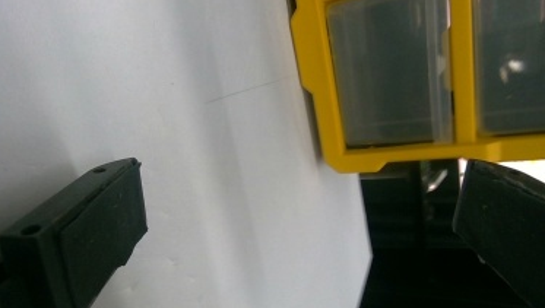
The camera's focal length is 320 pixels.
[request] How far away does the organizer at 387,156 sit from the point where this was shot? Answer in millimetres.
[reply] 246 millimetres.
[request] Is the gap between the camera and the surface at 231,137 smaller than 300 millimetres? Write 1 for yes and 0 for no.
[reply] 1
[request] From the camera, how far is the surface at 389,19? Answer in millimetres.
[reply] 226 millimetres.
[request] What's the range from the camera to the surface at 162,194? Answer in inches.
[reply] 4.7 inches.
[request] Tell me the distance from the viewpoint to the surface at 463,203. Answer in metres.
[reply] 0.088 metres.
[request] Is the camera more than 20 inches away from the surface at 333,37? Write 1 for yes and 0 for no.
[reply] 0
